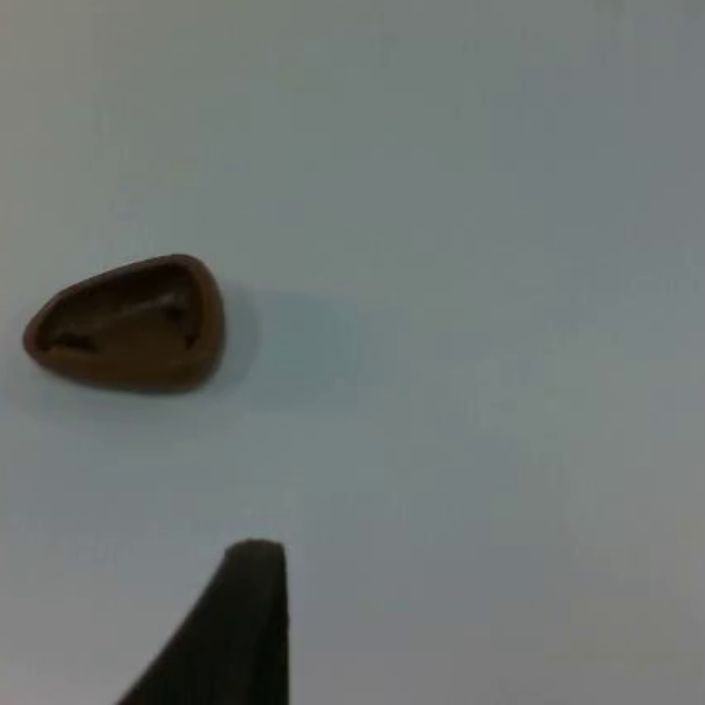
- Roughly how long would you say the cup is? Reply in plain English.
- Around 9.6 cm long.
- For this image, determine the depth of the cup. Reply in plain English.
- The cup sits about 50.5 cm away.
